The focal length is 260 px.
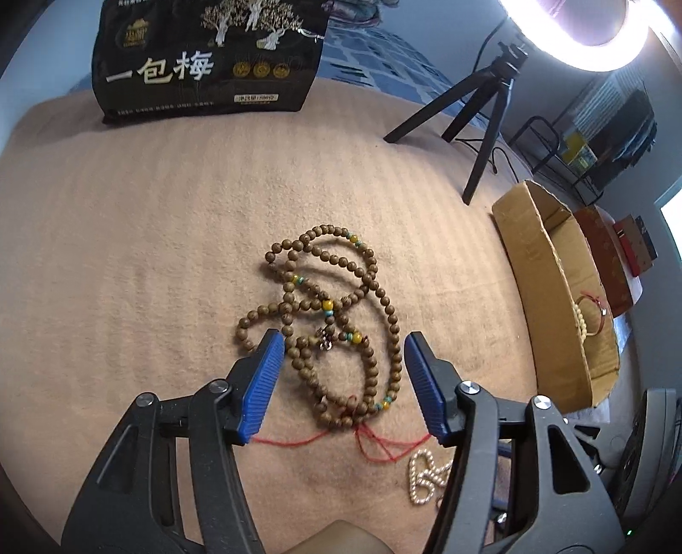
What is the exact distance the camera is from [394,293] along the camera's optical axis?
0.186 metres

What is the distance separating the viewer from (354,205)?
0.213 metres

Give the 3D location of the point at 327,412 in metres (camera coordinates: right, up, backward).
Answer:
(-0.008, -0.080, -0.130)

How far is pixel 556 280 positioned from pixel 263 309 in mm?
247

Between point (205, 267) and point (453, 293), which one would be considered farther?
point (453, 293)

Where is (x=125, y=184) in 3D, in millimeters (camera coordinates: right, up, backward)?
(-175, 68, -149)

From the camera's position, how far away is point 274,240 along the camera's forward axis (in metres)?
0.173

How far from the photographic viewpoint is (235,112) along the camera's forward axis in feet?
0.734

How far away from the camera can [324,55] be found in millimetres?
425

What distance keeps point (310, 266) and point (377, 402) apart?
98 millimetres

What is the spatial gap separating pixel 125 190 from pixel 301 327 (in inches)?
6.92

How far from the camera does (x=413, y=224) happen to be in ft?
0.743

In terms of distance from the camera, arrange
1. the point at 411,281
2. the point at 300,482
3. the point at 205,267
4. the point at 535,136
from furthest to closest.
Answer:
1. the point at 535,136
2. the point at 411,281
3. the point at 205,267
4. the point at 300,482

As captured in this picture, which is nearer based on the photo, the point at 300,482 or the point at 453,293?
the point at 300,482

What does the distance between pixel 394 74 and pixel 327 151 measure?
44.1 centimetres

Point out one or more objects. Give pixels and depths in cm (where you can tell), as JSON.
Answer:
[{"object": "black tripod", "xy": [500, 116], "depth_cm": 21.7}, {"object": "black printed bag", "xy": [208, 60]}, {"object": "brown wooden bead necklace", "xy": [332, 324]}]

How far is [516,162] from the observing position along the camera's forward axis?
45.2cm

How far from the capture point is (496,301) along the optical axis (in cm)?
22.0
